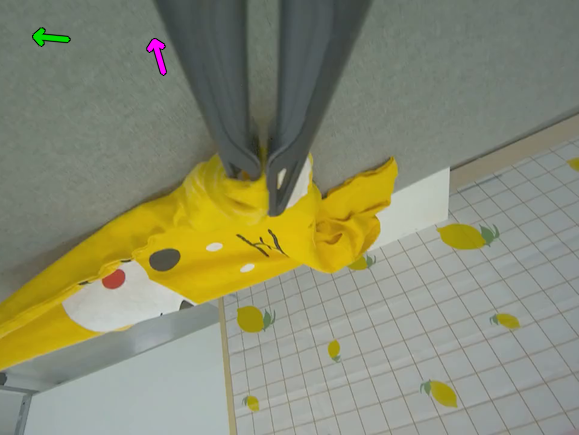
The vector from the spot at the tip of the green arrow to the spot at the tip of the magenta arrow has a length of 6.0 cm.
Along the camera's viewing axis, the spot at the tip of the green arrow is 14.3 cm out.
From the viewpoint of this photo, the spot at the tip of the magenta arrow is 15.9 cm away.
